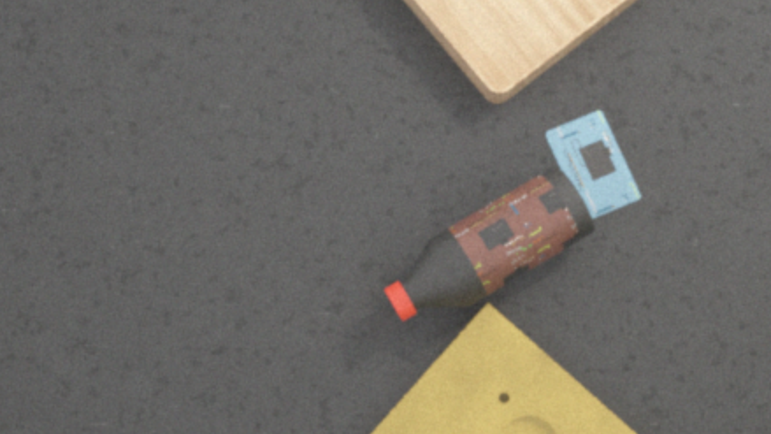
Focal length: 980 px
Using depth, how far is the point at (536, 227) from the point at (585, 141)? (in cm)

11.8cm

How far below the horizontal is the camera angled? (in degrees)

79 deg

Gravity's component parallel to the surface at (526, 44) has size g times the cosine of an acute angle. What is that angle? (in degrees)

90 deg

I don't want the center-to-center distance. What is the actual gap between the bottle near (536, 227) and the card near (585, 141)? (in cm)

0.6cm

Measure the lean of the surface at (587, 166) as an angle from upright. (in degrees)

90 deg

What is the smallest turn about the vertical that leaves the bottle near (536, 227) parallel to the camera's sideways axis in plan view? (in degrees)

30 deg

